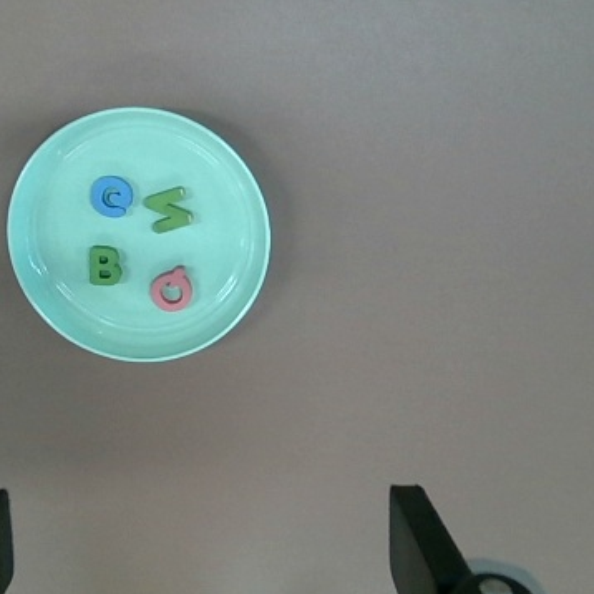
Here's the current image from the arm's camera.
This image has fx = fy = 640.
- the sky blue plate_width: 19.7 centimetres
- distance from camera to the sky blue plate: 50.4 centimetres
